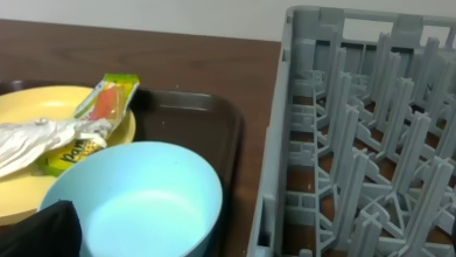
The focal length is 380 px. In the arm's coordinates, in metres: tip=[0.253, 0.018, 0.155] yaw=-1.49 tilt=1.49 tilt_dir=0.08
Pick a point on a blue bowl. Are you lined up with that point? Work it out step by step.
Blue bowl: at (141, 213)
Going straight down, the gripper lands: below the image
Gap right in the image ≈ -0.087 m
Gap up in the image ≈ 0.141 m
Image right, in the arm's axes = (cos(yaw), sin(yaw)) = (cos(-1.49), sin(-1.49)) = (0.081, -0.997)
Image up, in the arm's axes = (-sin(yaw), cos(yaw)) = (0.997, 0.081)
Move = gap right * image right + gap up * image up = -0.087 * (0.081, -0.997) + 0.141 * (0.997, 0.081) = (0.134, 0.098) m
Goal = tip + move = (0.253, 0.018) + (0.134, 0.098) = (0.387, 0.116) m
Distance to move = sqrt(0.134^2 + 0.098^2) = 0.166 m
Lined up (within 0.02 m)? 0.166 >= 0.02, so no
